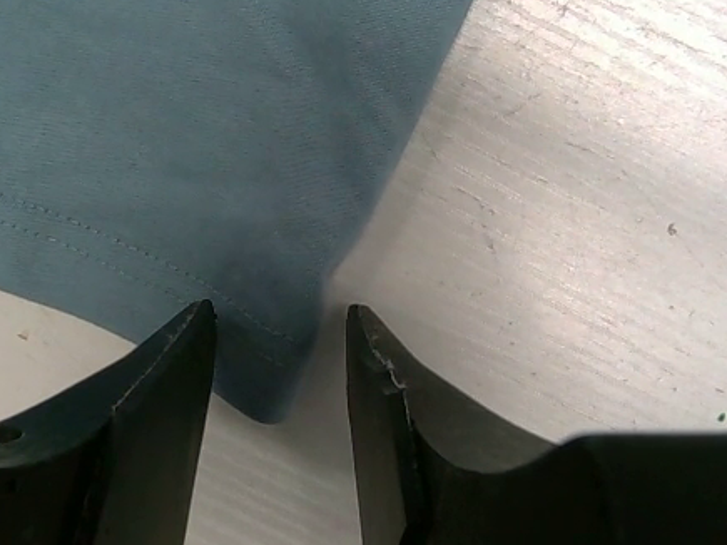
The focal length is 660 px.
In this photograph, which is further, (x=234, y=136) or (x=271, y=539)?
(x=271, y=539)

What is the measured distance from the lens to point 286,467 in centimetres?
16.7

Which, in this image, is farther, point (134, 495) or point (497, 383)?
point (497, 383)

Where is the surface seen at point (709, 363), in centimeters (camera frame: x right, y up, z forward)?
(7.3, -1.9, 14.4)

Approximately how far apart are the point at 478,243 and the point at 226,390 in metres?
0.07

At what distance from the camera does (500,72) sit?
0.442ft

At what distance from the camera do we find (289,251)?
0.15 m

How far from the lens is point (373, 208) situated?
0.477 ft

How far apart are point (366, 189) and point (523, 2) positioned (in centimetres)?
4.9

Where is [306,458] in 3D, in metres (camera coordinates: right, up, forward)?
(-0.015, -0.047, 0.166)

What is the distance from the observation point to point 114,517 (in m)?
0.07

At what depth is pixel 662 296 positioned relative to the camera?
142 millimetres

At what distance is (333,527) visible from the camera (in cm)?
17.0

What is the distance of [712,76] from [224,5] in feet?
0.33

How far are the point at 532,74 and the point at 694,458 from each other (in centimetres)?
11.0

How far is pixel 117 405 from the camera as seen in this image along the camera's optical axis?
8.6cm

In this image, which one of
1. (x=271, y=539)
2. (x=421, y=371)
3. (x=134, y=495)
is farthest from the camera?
(x=271, y=539)

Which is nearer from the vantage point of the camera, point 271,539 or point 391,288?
point 391,288

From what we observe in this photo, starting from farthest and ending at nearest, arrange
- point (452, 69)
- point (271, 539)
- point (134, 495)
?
point (271, 539) → point (452, 69) → point (134, 495)

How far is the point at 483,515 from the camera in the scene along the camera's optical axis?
2.01 inches

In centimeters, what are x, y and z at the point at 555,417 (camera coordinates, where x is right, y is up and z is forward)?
(4.3, -3.2, 15.3)

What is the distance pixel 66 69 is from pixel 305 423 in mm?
102

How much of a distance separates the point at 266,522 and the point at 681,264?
118 mm
